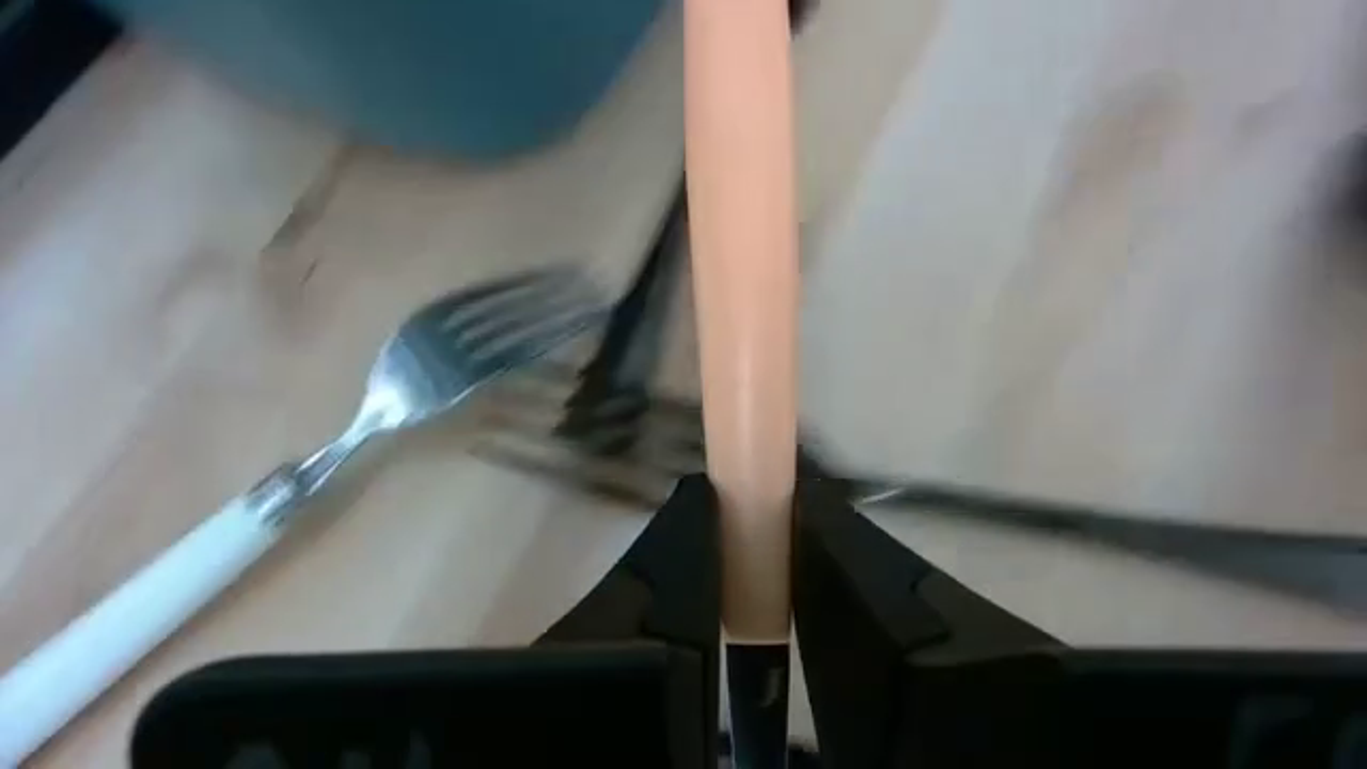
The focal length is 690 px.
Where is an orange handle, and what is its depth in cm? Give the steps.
Pixel: (740, 560)
Edges: (697, 323), (797, 320)
Size in pixels = sqrt((797 - 697)**2 + (323 - 320)**2) = 100 px
True size ~ 1.5 cm
Distance = focal length * true size / size in pixels = 690 * 1.5 / 100 = 10.3 cm
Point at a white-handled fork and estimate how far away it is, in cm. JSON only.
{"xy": [193, 575], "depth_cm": 13.8}
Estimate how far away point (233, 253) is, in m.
0.177
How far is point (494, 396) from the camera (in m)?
0.153
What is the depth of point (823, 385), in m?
0.149
